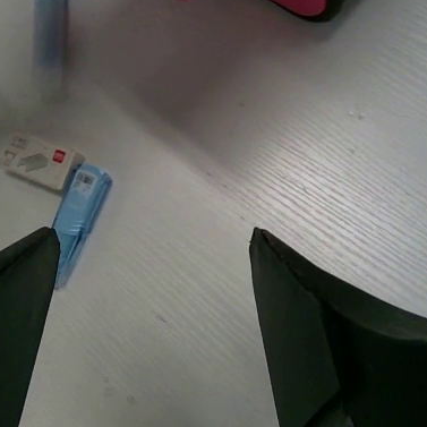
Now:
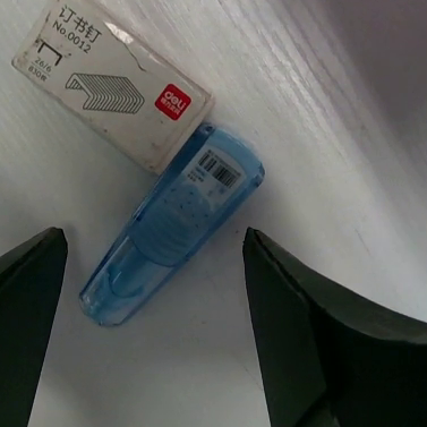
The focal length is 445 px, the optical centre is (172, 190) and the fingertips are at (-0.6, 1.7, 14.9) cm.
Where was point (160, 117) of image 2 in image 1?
[55, 164]
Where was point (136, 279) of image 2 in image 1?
[61, 248]
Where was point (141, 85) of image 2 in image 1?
[46, 154]
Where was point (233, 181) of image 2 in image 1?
[92, 181]
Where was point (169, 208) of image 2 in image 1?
[68, 205]
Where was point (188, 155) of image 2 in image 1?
[72, 178]
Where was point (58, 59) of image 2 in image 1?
[13, 156]
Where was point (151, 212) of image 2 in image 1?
[62, 210]
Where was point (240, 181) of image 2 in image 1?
[95, 180]
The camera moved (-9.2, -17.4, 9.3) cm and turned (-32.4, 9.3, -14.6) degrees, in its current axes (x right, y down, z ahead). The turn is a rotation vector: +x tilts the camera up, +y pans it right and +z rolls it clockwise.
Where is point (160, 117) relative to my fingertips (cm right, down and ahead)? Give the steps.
Same point in image 1: (55, 164)
Lens distortion: small
Corrected for the turn = (55, 164) rotated by (32.4, -9.3, 14.6) degrees = (-17, -196)
Parallax in y = -196 - 117 = -313 px
Pixels from centre = -196 - 190 = -386 px
Depth = (focal length · move down - pixels from centre · move ahead) / parallax = (445 · (-17.4) - (-386) · 9.3) / (-313) = (-7743 - (-3589.8)) / (-313) = -4153.2 / (-313) = 13.3 cm
Right of the camera = (x - centre x) · depth / focal length = (160 - 172) · 13.3 / 445 = -0.4 cm
Down from the camera = (y - centre y) · depth / focal length = (117 - 190) · 13.3 / 445 = -2.2 cm
Offset = (right, down, depth) - fingertips = (-0.4, -2.2, 13.3) - (-0.6, 1.7, 14.9) = (0.2, -3.9, -1.6) cm
Between the fingers? no
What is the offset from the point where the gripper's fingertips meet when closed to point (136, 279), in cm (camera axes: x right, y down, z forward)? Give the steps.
Same point in image 1: (61, 248)
Lens distortion: small
Corrected for the turn = (61, 248) rotated by (32.4, -9.3, 14.6) degrees = (-16, -68)
Parallax in y = -68 - 279 = -347 px
Pixels from centre = -68 - 190 = -258 px
Depth = (focal length · move down - pixels from centre · move ahead) / parallax = (445 · (-17.4) - (-258) · 9.3) / (-347) = (-7743 - (-2399.4)) / (-347) = -5343.6 / (-347) = 15.4 cm
Right of the camera = (x - centre x) · depth / focal length = (136 - 172) · 15.4 / 445 = -1.2 cm
Down from the camera = (y - centre y) · depth / focal length = (279 - 190) · 15.4 / 445 = 3.1 cm
Offset = (right, down, depth) - fingertips = (-1.2, 3.1, 15.4) - (-0.6, 1.7, 14.9) = (-0.6, 1.4, 0.5) cm
Between the fingers? maybe
